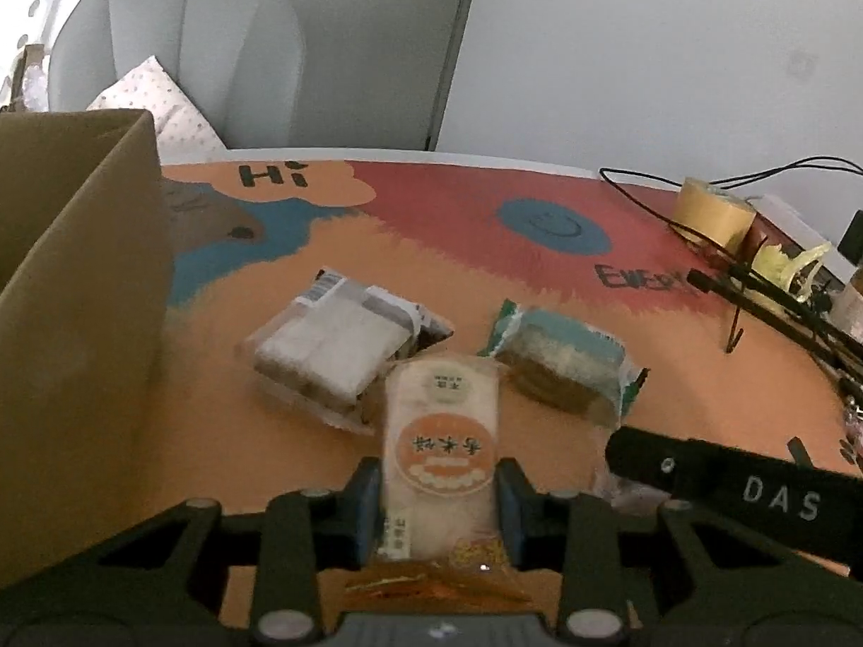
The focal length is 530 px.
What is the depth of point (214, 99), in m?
0.81
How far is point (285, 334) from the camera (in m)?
0.20
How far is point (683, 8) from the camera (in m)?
0.83
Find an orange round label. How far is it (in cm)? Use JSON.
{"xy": [444, 452], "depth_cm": 14.2}
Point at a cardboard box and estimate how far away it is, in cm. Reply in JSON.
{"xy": [39, 216], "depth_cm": 17.2}
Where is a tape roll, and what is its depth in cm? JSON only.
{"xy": [707, 210], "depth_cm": 43.5}
